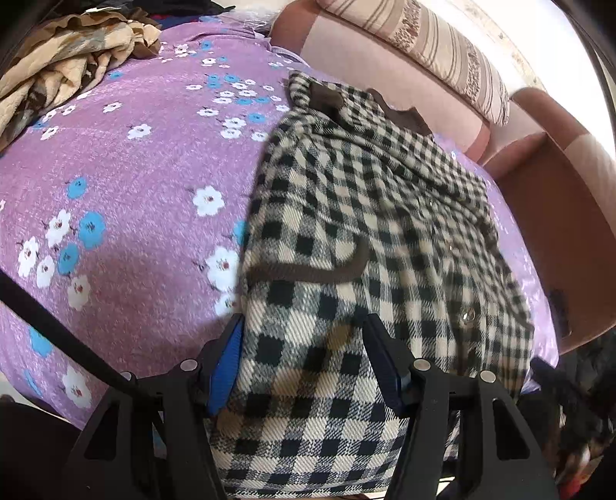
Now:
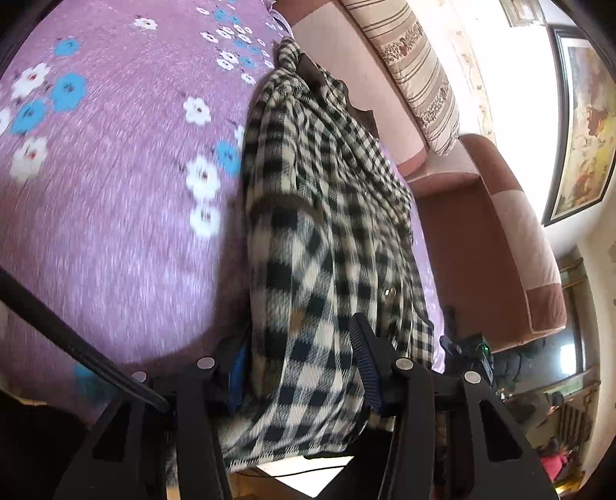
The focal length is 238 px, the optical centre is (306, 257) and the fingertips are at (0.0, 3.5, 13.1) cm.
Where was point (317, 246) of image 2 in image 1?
[335, 308]
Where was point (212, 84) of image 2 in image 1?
[220, 163]
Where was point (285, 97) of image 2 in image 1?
[296, 142]
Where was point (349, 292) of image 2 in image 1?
[410, 335]
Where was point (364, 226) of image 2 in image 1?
[423, 252]
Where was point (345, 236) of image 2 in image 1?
[403, 269]
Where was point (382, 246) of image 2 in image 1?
[454, 264]
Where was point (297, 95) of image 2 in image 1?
[319, 131]
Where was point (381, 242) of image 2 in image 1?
[453, 258]
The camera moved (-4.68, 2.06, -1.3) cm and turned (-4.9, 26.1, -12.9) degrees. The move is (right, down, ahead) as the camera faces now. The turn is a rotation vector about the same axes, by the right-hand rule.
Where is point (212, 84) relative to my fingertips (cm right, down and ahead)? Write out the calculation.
In image 1: (220, 163)
Lens distortion: too large to triangulate
Estimated depth ≈ 13.4 cm
Right of the camera ≈ -7.0 cm
Down from the camera ≈ -13.0 cm
From the fingertips = (right, down, depth) − fingertips = (-7.0, -13.0, 13.4) − (0.0, 3.5, 13.1) = (-7.0, -16.5, 0.3) cm
Between the fingers? no
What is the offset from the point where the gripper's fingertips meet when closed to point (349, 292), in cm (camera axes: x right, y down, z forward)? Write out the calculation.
In image 1: (410, 335)
Lens distortion: too large to triangulate
Estimated depth ≈ 18.4 cm
Right of the camera = (x − centre x) × depth / focal length = (349 − 306) × 18.4 / 238 = 3.3 cm
Down from the camera = (y − centre y) × depth / focal length = (292 − 257) × 18.4 / 238 = 2.7 cm
From the fingertips = (right, down, depth) − fingertips = (3.3, 2.7, 18.4) − (0.0, 3.5, 13.1) = (3.3, -0.8, 5.3) cm
Between the fingers? no
